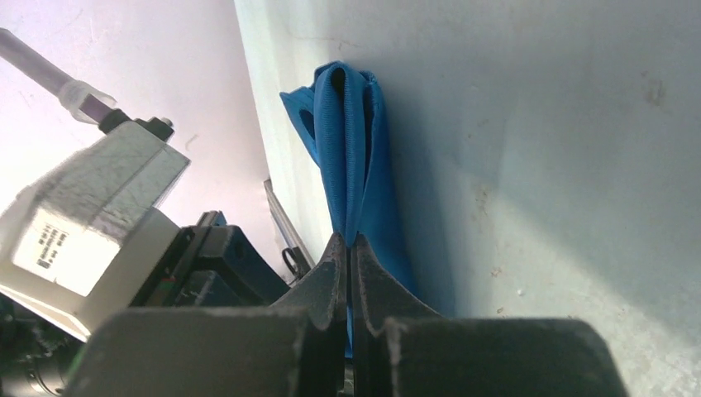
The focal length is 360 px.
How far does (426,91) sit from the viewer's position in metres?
0.159

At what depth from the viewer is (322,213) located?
389 millimetres

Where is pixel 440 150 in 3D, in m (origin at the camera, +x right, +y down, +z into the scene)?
(0.039, -0.022, 0.163)

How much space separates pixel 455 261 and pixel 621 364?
0.255 feet

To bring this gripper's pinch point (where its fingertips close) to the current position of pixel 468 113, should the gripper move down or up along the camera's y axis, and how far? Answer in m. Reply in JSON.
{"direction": "up", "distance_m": 0.050}

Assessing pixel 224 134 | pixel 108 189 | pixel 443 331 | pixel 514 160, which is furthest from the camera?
pixel 224 134

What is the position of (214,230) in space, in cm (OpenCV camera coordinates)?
(-6.4, 1.4, 16.3)

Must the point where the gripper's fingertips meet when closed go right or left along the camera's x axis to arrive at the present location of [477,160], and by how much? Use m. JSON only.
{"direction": "right", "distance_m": 0.051}

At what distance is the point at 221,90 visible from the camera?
2.029 feet

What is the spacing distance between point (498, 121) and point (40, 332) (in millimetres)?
207

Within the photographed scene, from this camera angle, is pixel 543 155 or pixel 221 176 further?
pixel 221 176

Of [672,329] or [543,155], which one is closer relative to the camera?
[672,329]

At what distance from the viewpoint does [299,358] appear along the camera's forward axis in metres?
0.031

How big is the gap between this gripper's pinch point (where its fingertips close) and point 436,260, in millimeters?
67

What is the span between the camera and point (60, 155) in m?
0.557

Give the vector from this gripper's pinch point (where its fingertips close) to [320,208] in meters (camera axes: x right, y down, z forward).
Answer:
(-0.035, -0.007, 0.244)

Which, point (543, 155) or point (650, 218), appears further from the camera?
point (543, 155)

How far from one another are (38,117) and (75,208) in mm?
589

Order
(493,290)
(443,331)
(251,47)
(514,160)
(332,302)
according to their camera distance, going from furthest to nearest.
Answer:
1. (251,47)
2. (493,290)
3. (514,160)
4. (332,302)
5. (443,331)

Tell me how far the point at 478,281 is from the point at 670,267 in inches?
3.21

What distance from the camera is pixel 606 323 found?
11.0cm

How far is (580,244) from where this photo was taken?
11.0 centimetres

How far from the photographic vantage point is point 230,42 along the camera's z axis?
1.925 feet

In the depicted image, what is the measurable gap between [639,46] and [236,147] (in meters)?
0.671

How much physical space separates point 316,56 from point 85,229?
0.213m

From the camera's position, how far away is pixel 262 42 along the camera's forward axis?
41.3cm

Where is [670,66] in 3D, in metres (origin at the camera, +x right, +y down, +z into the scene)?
(0.069, -0.029, 0.077)
